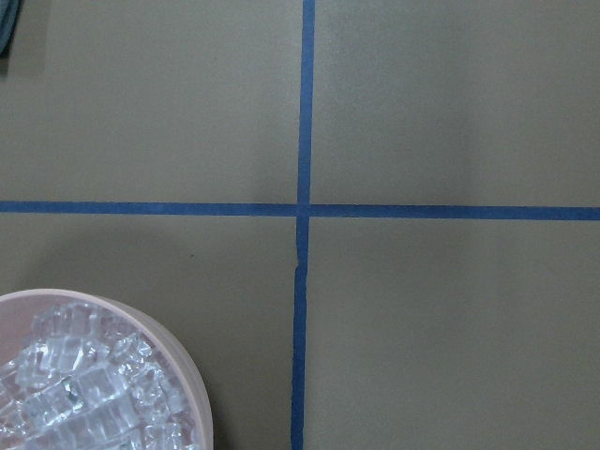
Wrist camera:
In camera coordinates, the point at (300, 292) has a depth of 0.342m.
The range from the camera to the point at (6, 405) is 0.309m.
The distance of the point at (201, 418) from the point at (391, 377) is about 0.150m.
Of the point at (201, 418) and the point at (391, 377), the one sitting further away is the point at (391, 377).
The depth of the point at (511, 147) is 0.332m.
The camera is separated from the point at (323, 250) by 0.342m.
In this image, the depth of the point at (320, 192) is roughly 0.345m.
